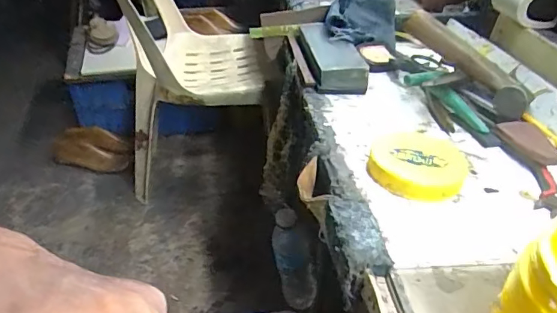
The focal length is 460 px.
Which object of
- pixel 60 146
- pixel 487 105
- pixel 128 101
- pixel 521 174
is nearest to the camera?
pixel 521 174

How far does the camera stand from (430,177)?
16.65 inches

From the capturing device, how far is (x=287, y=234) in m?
0.721

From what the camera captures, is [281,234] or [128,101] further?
[128,101]

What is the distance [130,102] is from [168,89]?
0.388 meters

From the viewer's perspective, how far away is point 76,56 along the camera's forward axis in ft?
5.798

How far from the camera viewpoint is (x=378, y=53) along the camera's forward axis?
2.167ft

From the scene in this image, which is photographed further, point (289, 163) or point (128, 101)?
point (128, 101)

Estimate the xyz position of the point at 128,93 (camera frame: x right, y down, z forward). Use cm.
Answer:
(-50.4, -21.0, 155.7)

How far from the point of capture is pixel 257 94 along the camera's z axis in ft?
4.019

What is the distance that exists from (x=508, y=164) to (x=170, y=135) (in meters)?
1.488

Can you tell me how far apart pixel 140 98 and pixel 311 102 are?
3.021 ft

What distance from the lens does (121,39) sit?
190.5 cm

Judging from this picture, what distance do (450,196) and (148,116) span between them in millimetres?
1076

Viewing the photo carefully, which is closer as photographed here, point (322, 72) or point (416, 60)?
point (322, 72)

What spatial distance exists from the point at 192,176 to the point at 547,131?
132.0cm

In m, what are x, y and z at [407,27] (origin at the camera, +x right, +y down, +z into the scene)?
(0.167, -0.166, 0.600)

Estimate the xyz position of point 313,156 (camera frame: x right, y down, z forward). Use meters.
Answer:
(0.036, 0.000, 0.481)

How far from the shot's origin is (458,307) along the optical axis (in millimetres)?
319

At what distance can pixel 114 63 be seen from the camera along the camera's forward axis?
5.395 feet

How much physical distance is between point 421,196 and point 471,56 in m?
0.223

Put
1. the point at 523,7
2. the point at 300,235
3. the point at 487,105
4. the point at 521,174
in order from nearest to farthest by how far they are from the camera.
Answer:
1. the point at 521,174
2. the point at 487,105
3. the point at 523,7
4. the point at 300,235

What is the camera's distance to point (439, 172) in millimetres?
431
